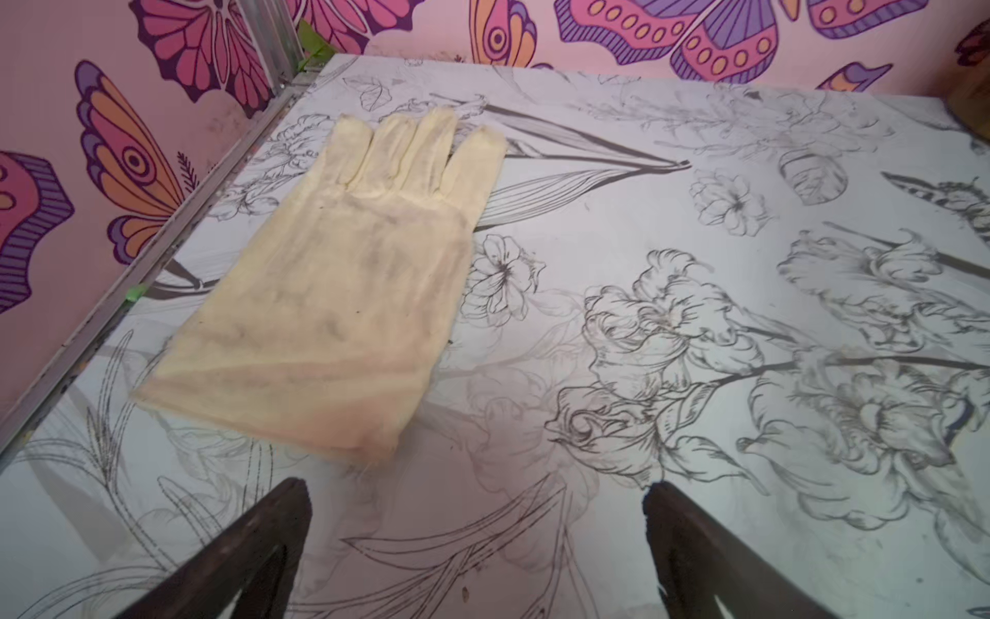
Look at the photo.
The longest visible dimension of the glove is 24.2 cm.
